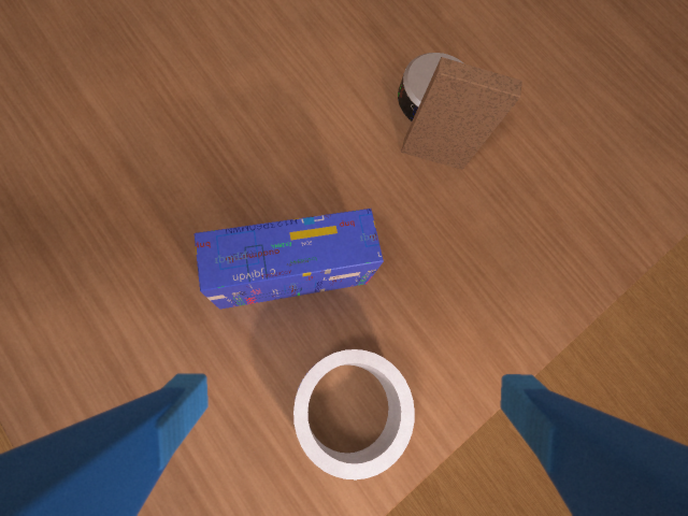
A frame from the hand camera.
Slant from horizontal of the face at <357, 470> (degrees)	0°
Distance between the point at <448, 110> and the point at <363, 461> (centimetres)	31.2 cm
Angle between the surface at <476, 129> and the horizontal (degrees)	90°
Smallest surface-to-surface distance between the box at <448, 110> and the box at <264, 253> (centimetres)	11.7 cm
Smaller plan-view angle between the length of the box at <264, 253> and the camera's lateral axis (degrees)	11°
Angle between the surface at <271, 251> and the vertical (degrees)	90°
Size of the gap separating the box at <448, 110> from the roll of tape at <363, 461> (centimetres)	22.6 cm
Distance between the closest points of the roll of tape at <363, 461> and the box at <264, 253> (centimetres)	6.1 cm
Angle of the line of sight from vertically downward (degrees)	18°
